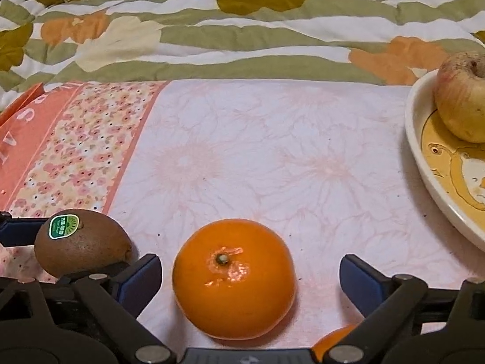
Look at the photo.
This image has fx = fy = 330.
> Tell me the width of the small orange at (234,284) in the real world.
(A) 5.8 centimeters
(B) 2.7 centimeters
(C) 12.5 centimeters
(A) 5.8 centimeters
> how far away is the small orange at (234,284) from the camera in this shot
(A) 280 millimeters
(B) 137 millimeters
(B) 137 millimeters
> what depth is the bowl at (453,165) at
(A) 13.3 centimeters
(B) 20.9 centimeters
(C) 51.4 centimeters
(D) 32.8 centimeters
(B) 20.9 centimeters
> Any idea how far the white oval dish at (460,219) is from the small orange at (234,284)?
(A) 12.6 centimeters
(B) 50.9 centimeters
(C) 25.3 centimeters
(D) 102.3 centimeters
(A) 12.6 centimeters
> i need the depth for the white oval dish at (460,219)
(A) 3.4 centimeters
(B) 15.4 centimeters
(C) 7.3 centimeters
(B) 15.4 centimeters
